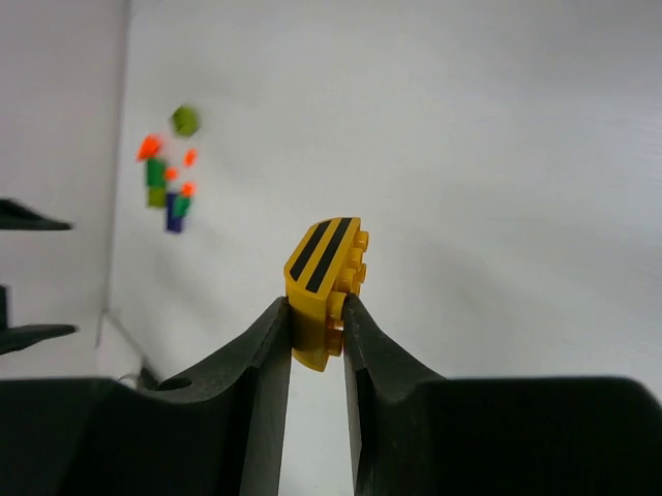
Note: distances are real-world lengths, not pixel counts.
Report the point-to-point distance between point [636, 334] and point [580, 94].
about 163mm
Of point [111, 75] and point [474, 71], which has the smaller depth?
point [474, 71]
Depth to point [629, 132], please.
about 256mm
